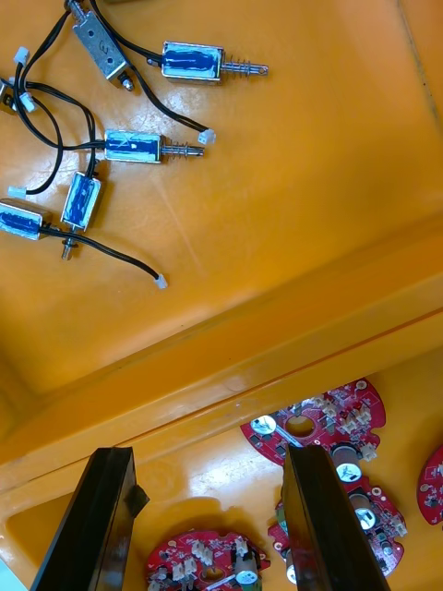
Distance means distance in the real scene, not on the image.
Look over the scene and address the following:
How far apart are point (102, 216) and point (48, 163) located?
0.042 m

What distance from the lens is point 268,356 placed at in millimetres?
165

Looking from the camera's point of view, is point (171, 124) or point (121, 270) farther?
point (121, 270)

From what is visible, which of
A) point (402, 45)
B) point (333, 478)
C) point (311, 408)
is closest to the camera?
point (333, 478)

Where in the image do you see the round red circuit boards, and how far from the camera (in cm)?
(323, 427), 23.4 cm

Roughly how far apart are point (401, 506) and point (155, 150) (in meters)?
0.292

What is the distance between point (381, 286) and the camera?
164 millimetres

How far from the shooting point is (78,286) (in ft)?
0.751

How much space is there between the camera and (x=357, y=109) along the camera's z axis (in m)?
0.193

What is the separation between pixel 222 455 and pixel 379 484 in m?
0.113

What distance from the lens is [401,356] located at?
16.1cm

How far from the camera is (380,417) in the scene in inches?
8.83

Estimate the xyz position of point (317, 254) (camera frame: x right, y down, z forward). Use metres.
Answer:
(0.062, -0.019, 0.215)

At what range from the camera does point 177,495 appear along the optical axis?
10.54 inches

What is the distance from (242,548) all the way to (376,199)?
25.1 cm

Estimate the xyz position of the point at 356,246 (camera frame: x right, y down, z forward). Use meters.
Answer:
(0.085, -0.024, 0.213)

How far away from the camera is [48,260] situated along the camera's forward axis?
0.225 m

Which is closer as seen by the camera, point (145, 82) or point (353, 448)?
point (145, 82)
